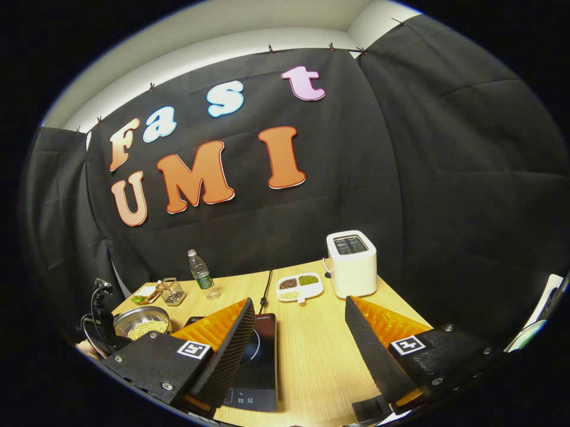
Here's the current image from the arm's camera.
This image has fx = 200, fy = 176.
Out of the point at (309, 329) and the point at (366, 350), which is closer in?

the point at (366, 350)

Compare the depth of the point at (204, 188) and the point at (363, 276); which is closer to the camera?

the point at (363, 276)

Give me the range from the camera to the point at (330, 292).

0.502 metres

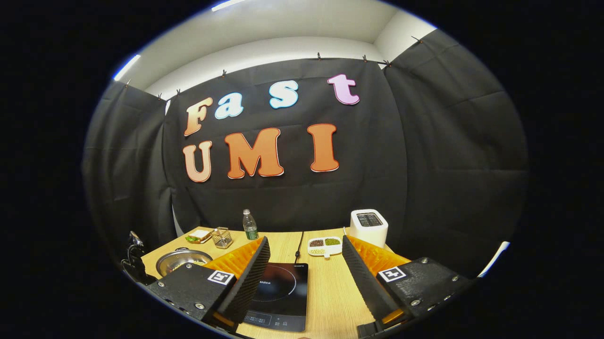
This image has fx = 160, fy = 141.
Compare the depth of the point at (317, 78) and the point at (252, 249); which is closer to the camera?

the point at (252, 249)

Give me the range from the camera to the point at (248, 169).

0.850 metres

